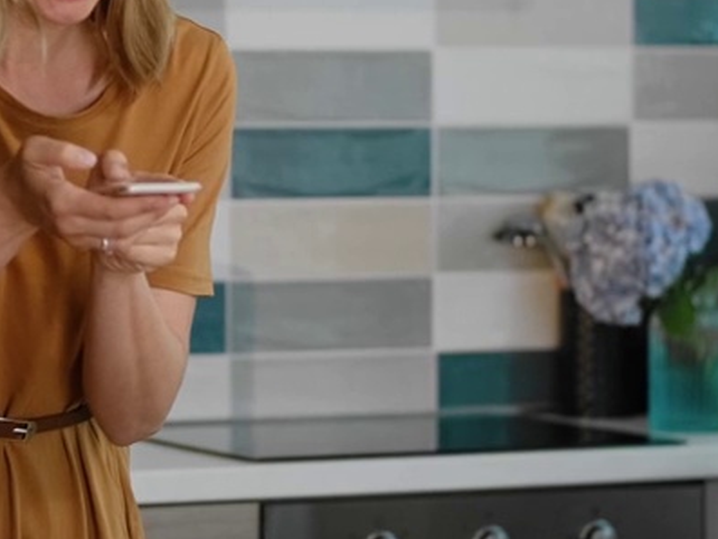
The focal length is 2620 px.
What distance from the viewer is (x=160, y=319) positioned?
85.6 inches

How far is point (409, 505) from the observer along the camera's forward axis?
3471 millimetres

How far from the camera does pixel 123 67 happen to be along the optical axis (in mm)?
2248

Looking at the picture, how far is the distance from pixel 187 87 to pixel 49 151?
35cm

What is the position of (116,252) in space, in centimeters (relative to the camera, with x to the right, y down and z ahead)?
(-19, -1, 205)

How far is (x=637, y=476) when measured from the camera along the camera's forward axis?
3.60m

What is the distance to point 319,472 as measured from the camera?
11.2 feet

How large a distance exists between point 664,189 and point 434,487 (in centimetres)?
74

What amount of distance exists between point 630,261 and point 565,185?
0.99ft

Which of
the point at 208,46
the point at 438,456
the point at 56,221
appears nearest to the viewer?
the point at 56,221

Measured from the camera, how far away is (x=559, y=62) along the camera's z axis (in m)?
4.18

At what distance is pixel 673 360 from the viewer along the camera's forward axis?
3.93 metres

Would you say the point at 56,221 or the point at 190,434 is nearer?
the point at 56,221

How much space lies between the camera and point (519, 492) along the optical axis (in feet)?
11.6

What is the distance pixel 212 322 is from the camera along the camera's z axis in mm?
4010

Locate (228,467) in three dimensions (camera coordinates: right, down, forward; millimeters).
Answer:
(-168, 255, 3379)

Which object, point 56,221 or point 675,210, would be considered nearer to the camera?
point 56,221

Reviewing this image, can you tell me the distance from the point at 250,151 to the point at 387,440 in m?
0.57

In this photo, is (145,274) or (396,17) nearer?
(145,274)

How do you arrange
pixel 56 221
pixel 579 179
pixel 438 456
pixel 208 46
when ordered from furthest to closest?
1. pixel 579 179
2. pixel 438 456
3. pixel 208 46
4. pixel 56 221

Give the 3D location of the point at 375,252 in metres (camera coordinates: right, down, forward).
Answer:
(0.03, -0.03, 4.09)

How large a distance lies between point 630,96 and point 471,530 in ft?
3.29

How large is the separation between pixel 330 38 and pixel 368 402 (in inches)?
22.4
